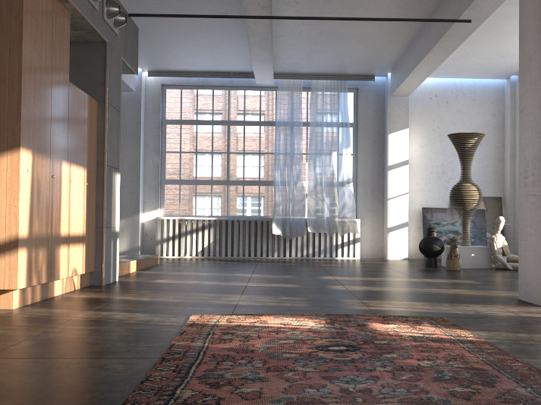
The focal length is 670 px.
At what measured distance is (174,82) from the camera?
581 inches

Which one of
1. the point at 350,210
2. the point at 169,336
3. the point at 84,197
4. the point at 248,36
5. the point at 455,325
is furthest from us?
the point at 350,210

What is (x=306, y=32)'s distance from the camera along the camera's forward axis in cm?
1142

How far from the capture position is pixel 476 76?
563 inches

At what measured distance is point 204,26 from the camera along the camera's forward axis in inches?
442

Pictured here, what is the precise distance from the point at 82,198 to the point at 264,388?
15.8 ft

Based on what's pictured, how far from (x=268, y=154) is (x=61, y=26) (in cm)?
855

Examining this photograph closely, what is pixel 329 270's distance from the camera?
410 inches

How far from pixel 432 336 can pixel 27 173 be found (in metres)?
3.46

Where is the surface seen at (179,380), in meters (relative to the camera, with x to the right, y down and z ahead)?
(-0.38, 0.75, 2.86)

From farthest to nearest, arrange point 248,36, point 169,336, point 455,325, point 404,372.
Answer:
point 248,36
point 455,325
point 169,336
point 404,372

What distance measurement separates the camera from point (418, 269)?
1074 centimetres

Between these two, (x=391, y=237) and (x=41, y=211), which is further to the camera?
(x=391, y=237)

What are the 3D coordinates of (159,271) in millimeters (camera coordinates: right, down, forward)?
(-1629, 1015, 10013)

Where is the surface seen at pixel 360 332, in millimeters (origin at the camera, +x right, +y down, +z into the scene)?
(556, 800, 4097)

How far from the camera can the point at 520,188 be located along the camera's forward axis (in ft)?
20.4

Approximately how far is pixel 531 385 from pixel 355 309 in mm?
2718

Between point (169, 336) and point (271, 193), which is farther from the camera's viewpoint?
point (271, 193)

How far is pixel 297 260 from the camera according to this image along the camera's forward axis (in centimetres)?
1351

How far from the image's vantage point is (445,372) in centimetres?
299

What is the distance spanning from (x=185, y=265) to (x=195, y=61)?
4337mm

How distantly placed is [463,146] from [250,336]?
8.37m

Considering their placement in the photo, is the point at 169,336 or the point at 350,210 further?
the point at 350,210
